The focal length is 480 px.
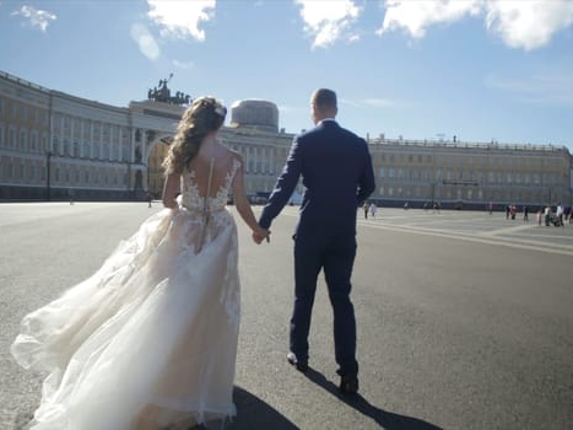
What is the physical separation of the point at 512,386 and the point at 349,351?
1.21m

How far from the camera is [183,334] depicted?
2.71 metres

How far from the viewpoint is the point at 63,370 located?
2941 mm

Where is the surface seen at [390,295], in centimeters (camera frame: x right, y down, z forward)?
(142, 110, 671)

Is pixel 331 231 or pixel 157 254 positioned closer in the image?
pixel 157 254

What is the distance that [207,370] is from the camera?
2773 millimetres

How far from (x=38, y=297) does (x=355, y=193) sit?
156 inches

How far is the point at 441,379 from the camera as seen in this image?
3.62 meters

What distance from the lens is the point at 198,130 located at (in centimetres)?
315

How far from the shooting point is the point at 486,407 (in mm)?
3167

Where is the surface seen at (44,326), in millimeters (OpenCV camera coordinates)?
(-1627, 748, 3140)

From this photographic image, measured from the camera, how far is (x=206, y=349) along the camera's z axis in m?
2.83

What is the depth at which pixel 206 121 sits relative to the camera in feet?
10.4

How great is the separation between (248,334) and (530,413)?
232cm

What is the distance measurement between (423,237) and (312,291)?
15.7m

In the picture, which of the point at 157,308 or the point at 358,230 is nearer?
the point at 157,308

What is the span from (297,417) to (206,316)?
806mm

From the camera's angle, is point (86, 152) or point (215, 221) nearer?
point (215, 221)

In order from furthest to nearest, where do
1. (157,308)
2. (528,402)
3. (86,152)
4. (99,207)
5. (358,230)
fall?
(86,152), (99,207), (358,230), (528,402), (157,308)

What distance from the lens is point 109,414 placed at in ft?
7.68

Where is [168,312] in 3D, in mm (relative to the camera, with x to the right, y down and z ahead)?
(-671, 555, 2698)

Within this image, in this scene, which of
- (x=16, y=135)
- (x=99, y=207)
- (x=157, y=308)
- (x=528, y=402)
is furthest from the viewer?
(x=16, y=135)

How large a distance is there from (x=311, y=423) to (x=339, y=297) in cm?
99
